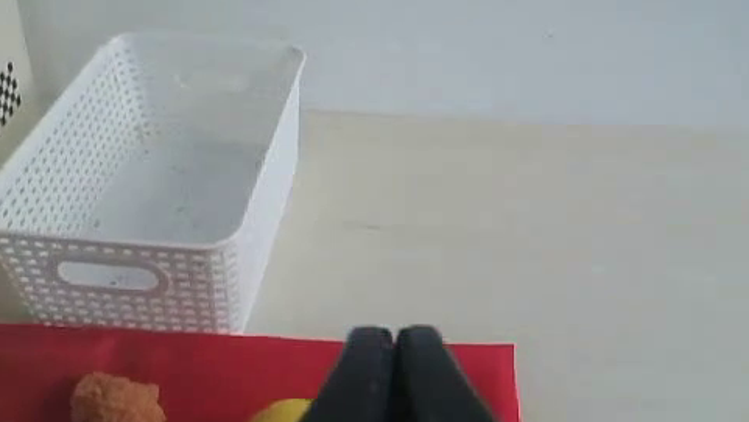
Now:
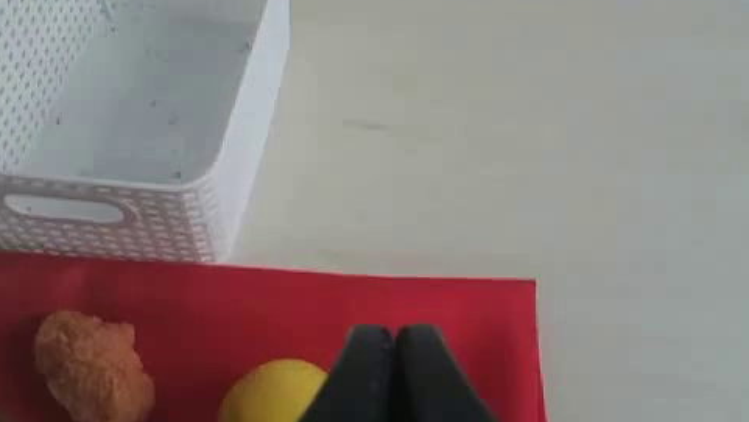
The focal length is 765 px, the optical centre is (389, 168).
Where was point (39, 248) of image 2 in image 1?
[78, 323]
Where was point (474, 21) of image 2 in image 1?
[457, 143]
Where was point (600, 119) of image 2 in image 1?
[568, 219]
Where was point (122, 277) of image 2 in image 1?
[149, 344]
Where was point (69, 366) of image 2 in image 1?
[102, 413]
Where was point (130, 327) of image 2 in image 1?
[155, 387]
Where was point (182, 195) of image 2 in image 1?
[210, 256]
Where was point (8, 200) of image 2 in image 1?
[61, 268]
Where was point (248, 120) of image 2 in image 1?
[265, 209]
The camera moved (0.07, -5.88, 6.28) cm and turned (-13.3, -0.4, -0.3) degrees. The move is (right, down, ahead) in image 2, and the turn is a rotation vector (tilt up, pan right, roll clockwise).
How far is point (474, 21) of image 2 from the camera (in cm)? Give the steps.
Match in image 1: (457, 143)
Lens distortion: small
With the camera's turn undone = (457, 143) rotated by (13.3, 0.4, 0.3) degrees = (466, -39)
Disparity in y = -39 - 21 = -60 px
Pixels from centre = -39 - 168 = -207 px
Depth = (focal length * move down - pixels from centre * move ahead) / disparity = (765 * (-5.88) - (-207) * 6.28) / (-60) = (-4498.2 - (-1299.96)) / (-60) = -3198.24 / (-60) = 53.3 cm
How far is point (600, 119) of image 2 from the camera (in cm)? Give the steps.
Match in image 1: (568, 219)
Lens distortion: small
With the camera's turn undone = (568, 219) rotated by (13.3, 0.4, 0.3) degrees = (576, 41)
Disparity in y = 41 - 119 = -78 px
Pixels from centre = 41 - 168 = -127 px
Depth = (focal length * move down - pixels from centre * move ahead) / disparity = (765 * (-5.88) - (-127) * 6.28) / (-78) = (-4498.2 - (-797.56)) / (-78) = -3700.64 / (-78) = 47.4 cm
